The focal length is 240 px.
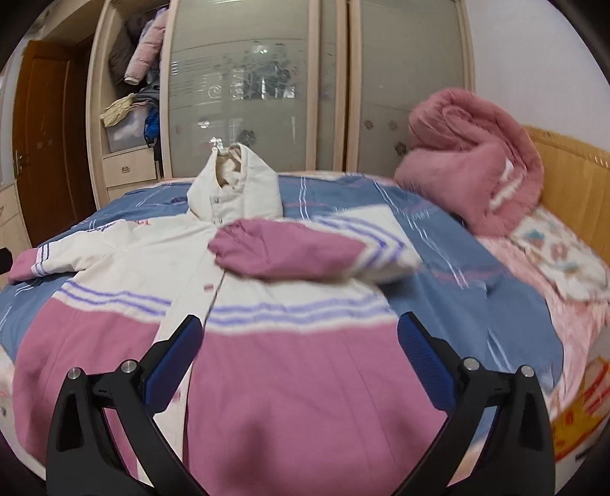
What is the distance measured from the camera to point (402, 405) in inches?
6.45

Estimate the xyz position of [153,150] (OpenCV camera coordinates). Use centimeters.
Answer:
(-84.1, -55.9, 105.7)

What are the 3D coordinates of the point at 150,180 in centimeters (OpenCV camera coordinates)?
(-89.8, -40.7, 114.1)

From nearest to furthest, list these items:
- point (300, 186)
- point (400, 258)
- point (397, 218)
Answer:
point (400, 258) → point (397, 218) → point (300, 186)

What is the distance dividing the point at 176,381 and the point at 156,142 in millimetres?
1381

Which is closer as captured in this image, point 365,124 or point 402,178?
point 402,178

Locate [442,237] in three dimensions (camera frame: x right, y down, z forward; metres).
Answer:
(0.348, -0.030, 0.512)

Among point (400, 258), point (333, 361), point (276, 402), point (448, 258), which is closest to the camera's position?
point (276, 402)

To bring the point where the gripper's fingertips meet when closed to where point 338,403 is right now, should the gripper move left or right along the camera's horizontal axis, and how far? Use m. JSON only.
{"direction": "right", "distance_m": 0.030}

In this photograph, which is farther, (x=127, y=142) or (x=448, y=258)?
(x=127, y=142)

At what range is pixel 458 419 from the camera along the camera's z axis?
41 mm

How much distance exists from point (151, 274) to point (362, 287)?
32.1cm

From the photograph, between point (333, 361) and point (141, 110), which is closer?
point (333, 361)

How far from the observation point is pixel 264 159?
112.4 cm

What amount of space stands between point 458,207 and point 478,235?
11.1 cm

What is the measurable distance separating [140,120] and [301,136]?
0.953 m

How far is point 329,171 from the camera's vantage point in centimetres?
121.3

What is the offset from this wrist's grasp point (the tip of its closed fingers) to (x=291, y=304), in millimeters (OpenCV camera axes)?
(-15, 31, 152)

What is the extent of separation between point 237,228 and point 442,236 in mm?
482

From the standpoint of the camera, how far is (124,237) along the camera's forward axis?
0.394 m

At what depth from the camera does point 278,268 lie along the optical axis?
31.1 cm

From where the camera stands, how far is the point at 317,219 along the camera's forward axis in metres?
0.422

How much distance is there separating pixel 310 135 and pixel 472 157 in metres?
0.762

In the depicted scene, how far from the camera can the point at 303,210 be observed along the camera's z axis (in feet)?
2.112

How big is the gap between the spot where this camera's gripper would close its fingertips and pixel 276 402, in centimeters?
10.4

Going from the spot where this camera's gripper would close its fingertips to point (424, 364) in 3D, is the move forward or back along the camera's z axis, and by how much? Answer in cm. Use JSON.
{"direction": "back", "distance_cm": 4.8}

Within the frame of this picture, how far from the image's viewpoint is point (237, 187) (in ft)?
1.716
